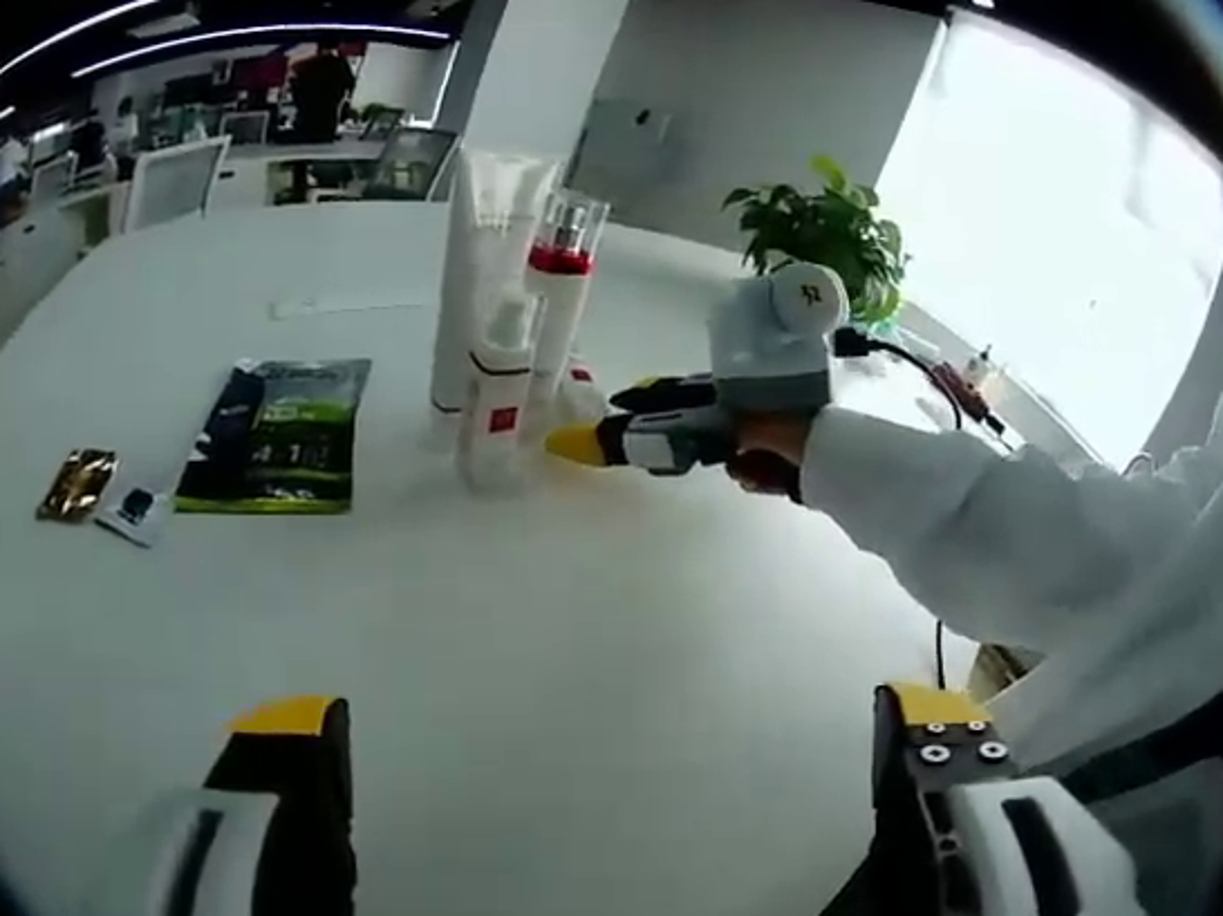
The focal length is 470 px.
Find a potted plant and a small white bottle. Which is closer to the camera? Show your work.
Potted plant: pixel (827, 227), depth ~ 73.5 cm
Small white bottle: pixel (500, 379), depth ~ 22.7 cm
Comparison: 22.7 < 73.5
Closer to the camera: small white bottle
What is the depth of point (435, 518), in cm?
24.6
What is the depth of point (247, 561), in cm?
18.2
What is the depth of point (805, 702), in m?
0.224
